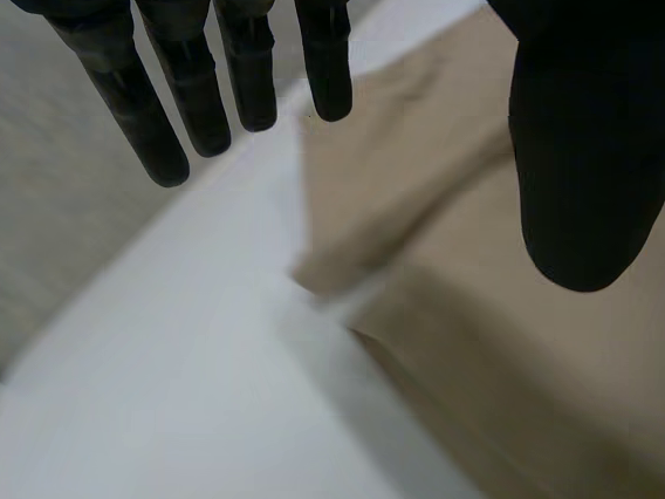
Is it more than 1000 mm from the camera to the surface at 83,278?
no

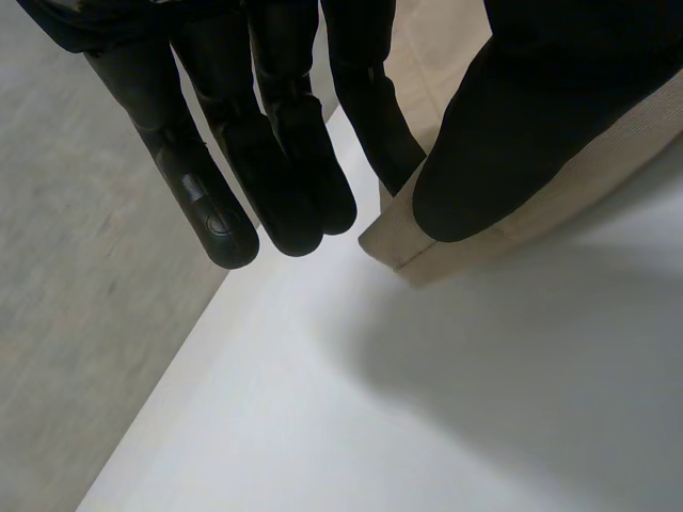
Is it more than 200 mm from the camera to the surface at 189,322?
yes

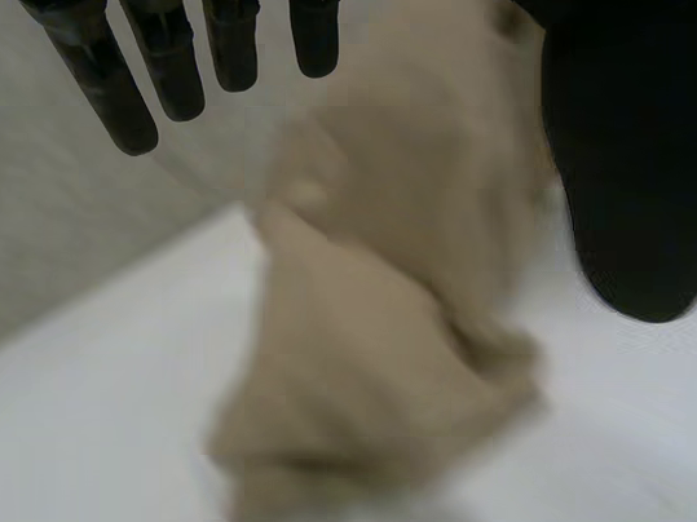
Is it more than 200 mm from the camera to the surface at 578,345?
yes

